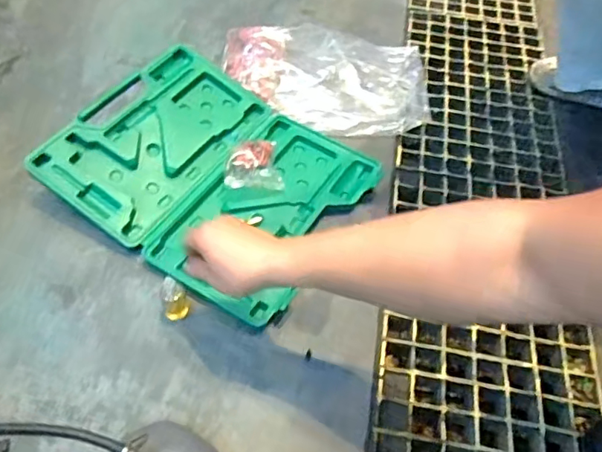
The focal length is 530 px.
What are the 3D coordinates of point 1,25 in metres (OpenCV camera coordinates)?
(-0.568, -0.380, 1.006)

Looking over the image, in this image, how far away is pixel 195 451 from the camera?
21.50 inches

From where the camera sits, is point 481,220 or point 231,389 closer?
point 481,220

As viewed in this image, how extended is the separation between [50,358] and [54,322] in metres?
0.047

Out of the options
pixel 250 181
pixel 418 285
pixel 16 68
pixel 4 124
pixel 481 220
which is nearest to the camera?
pixel 481 220

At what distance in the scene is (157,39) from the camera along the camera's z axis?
103.6cm

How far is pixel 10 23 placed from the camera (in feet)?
3.322

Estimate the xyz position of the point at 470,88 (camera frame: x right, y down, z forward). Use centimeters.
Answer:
(31.7, -25.7, 98.9)

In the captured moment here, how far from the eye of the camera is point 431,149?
2.906ft

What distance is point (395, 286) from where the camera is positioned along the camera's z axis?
42.8cm

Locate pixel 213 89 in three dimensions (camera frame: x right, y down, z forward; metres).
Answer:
(-0.143, -0.223, 0.866)

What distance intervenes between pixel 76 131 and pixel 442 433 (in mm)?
629

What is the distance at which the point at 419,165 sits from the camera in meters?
0.864

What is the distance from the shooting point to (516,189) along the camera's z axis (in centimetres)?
85.2

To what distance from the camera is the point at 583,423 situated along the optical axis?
64.2cm

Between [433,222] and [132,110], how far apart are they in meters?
0.557

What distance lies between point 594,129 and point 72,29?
3.234 ft

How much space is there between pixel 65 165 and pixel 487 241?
23.18 inches

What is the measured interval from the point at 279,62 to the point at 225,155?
0.688 ft

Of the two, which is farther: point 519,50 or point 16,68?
point 519,50

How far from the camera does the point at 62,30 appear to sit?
101.6cm

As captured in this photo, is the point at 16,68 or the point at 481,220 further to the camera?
the point at 16,68

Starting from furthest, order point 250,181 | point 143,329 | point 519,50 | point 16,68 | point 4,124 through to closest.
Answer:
1. point 519,50
2. point 16,68
3. point 4,124
4. point 250,181
5. point 143,329
